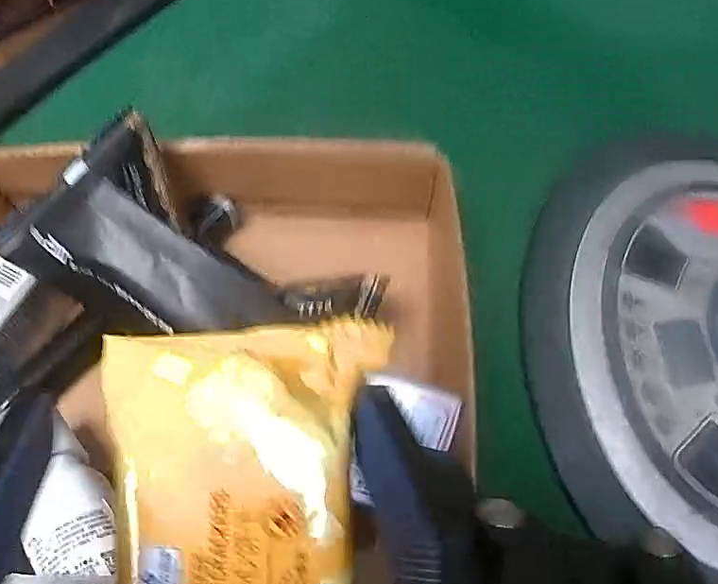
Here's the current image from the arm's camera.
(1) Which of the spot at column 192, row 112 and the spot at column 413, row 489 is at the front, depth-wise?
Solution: spot at column 413, row 489
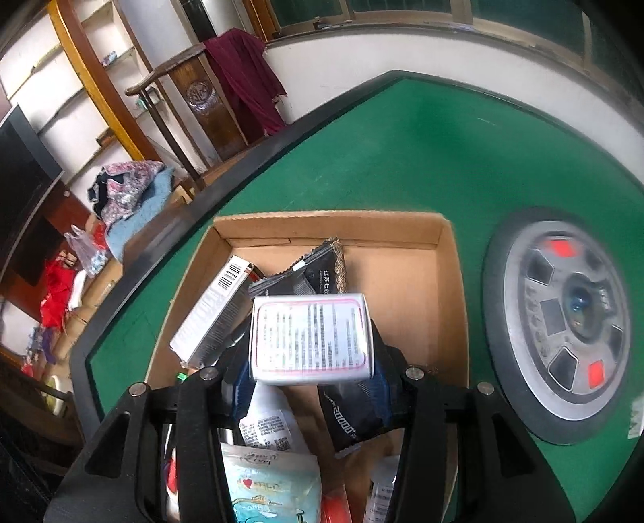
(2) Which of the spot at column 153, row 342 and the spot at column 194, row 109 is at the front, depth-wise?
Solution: spot at column 153, row 342
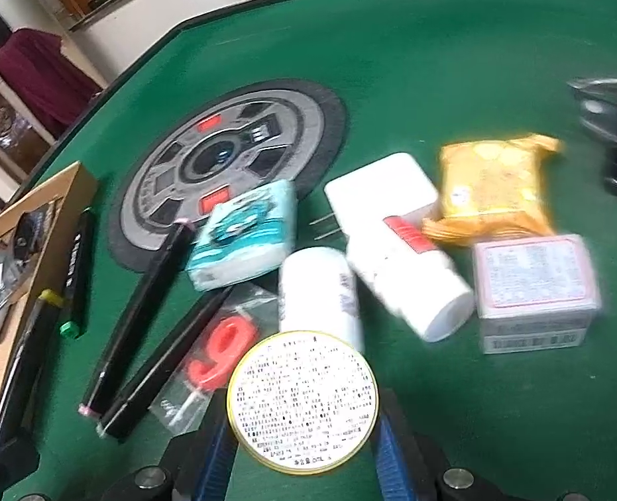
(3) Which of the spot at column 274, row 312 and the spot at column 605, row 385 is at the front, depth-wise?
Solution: spot at column 605, row 385
